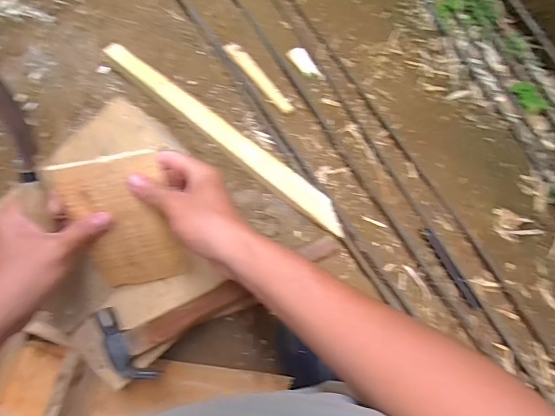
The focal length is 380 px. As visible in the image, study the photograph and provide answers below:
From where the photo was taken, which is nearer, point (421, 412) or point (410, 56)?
point (421, 412)

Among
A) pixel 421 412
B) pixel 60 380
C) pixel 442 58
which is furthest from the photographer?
pixel 442 58

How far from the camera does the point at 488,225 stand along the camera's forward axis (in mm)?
602

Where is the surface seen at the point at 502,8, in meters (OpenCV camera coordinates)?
(0.396, -0.350, 0.670)

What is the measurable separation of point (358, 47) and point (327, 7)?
0.096 metres

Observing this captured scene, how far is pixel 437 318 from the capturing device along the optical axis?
570 millimetres

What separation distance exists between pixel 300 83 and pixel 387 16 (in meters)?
0.216

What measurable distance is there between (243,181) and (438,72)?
39.5 centimetres

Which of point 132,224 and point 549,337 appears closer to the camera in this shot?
point 132,224

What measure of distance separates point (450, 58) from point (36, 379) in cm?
83.6

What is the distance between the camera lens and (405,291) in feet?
1.906

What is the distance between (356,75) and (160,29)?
1.099ft

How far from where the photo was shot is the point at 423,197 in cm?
60.1

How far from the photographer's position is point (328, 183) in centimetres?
60.8

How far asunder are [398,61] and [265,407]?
64.3 cm

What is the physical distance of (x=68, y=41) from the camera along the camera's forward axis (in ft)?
1.938

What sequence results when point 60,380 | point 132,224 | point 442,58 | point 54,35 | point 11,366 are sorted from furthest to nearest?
point 442,58 → point 54,35 → point 11,366 → point 60,380 → point 132,224

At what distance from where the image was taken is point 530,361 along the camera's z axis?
1.829 ft

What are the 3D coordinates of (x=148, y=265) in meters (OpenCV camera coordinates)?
(-0.145, 0.064, 0.429)

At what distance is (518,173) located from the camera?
61.7 cm

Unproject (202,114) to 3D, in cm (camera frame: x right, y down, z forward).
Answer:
(-10.8, -13.5, 55.0)

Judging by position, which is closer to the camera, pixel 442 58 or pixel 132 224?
pixel 132 224

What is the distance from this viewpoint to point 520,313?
0.571 meters
